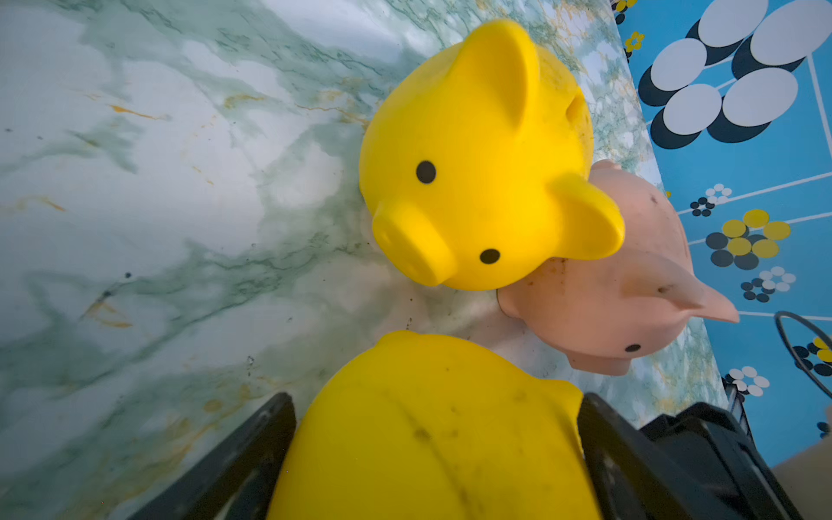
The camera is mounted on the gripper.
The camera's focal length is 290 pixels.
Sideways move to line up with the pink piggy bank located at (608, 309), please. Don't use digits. Nine centimetres to the right.
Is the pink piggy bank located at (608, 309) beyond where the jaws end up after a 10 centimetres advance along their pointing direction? Nope.
